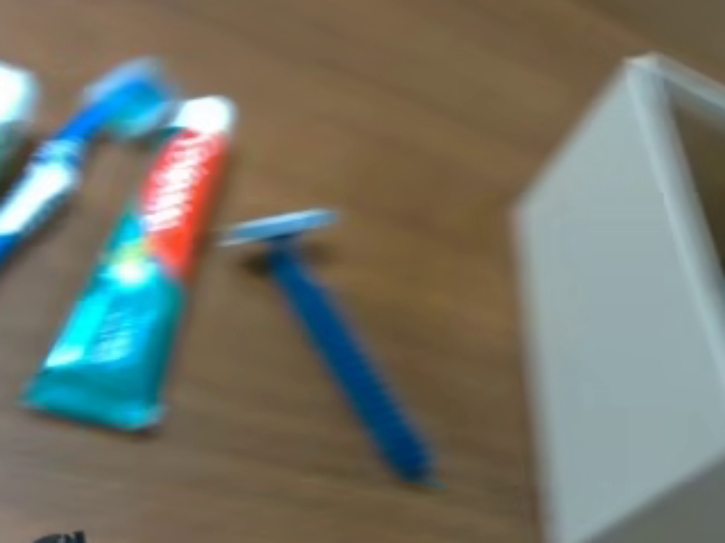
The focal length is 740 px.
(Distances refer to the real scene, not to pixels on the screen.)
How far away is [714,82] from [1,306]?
0.569m

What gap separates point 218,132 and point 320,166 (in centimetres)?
5.5

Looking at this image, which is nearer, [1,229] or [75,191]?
[1,229]

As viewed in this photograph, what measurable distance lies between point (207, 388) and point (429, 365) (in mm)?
87

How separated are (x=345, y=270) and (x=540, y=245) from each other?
92 mm

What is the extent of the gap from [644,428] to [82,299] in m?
0.187

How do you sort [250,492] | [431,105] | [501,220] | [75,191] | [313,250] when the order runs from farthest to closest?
[431,105], [501,220], [313,250], [75,191], [250,492]

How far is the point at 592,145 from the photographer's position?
30.8 centimetres

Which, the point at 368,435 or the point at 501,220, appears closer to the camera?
the point at 368,435

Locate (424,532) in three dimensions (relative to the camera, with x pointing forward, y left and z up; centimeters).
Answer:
(24.3, -2.1, -8.8)

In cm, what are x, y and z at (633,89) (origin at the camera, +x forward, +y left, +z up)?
(28.7, -10.8, 7.3)

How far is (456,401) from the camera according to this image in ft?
0.931

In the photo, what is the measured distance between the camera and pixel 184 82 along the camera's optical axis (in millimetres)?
343

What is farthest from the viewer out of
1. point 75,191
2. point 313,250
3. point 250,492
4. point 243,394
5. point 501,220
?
point 501,220

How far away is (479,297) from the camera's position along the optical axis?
325mm

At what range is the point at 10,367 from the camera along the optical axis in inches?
9.11

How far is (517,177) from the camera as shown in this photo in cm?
39.7

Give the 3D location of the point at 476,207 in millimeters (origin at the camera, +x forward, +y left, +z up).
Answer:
(365, -58, 32)

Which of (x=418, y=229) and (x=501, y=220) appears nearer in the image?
(x=418, y=229)

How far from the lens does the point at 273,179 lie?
0.324m

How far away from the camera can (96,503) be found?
0.214 meters

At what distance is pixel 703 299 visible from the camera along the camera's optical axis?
0.212 metres

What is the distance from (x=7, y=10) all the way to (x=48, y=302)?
151 millimetres
